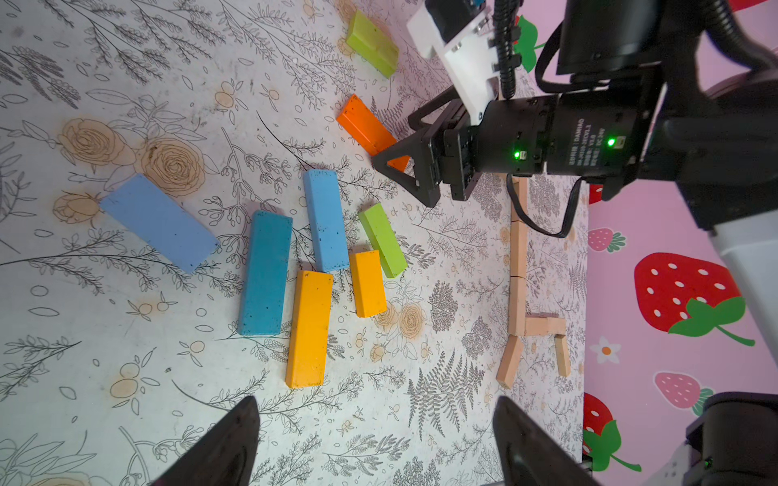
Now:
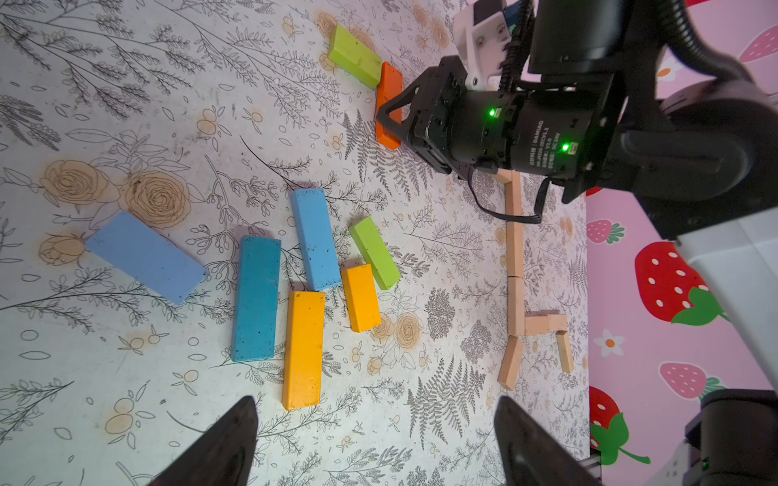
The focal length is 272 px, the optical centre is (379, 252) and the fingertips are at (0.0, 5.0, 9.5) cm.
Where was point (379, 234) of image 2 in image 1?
[388, 222]
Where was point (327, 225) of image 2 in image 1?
[338, 208]
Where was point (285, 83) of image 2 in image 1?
[303, 63]
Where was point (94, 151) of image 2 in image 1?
[113, 113]
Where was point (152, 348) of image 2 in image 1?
[161, 315]
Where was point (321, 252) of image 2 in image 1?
[331, 234]
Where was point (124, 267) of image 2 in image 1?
[137, 231]
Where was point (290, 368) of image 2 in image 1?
[295, 347]
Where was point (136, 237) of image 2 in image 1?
[151, 201]
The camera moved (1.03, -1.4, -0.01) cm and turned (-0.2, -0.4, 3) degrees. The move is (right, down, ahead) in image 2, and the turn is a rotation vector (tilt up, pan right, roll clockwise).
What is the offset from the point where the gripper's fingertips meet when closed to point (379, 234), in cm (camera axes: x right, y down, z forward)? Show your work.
Match in image 1: (388, 222)
Lens distortion: small
With the camera's turn undone = (388, 222) rotated by (0.2, 0.4, -3) degrees = (388, 221)
Disparity in y = 221 - 234 = -13 px
Pixels from centre = 221 - 252 = -31 px
Depth = (focal length × move down - pixels from centre × move ahead) / disparity = (272 × (-1.4) - (-31) × (-0.01)) / (-13) = (-380.8 - 0.31) / (-13) = -381.11 / (-13) = 29.3 cm
Right of the camera ≈ 0.1 cm
Down from the camera ≈ -1.8 cm
Offset = (right, down, depth) - fingertips = (0.1, -1.8, 29.3) - (0.0, 5.0, 9.5) = (0.1, -6.8, 19.8) cm
Would the fingertips close on that exact spot? no
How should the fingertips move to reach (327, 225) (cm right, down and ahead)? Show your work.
Match in image 1: (338, 208)
Lens distortion: small, but non-square pixels can throw off triangulation
Estimated depth ≈ 25.4 cm
Right of the camera ≈ -4.8 cm
Down from the camera ≈ -2.3 cm
Offset = (right, down, depth) - fingertips = (-4.8, -2.3, 25.4) - (0.0, 5.0, 9.5) = (-4.8, -7.3, 15.9) cm
Would the fingertips close on that exact spot? no
